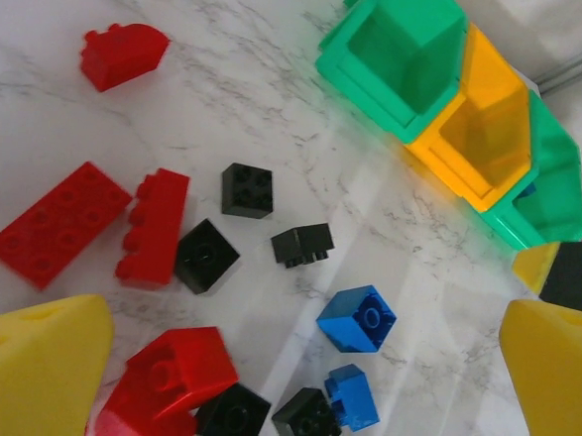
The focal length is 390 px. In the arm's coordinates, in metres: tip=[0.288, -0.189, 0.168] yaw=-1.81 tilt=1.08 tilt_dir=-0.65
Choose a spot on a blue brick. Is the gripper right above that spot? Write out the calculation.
Blue brick: pixel (357, 319)
Spot straight below the gripper: (156, 340)
Offset right in the picture ≈ 0.132 m
Offset up in the picture ≈ 0.021 m
Picture right, in the arm's axes = (cos(yaw), sin(yaw)) = (cos(-1.81), sin(-1.81)) = (-0.237, -0.972)
Picture up, in the arm's axes = (-sin(yaw), cos(yaw)) = (0.972, -0.237)
Move = offset right × picture right + offset up × picture up = 0.132 × (-0.237, -0.972) + 0.021 × (0.972, -0.237) = (-0.011, -0.133) m
Goal = tip + move = (0.288, -0.189) + (-0.011, -0.133) = (0.277, -0.322) m
Distance to move = √((-0.011)² + (-0.133)²) = 0.133 m
Lined up (within 0.02 m)? 0.133 ≥ 0.02, so no
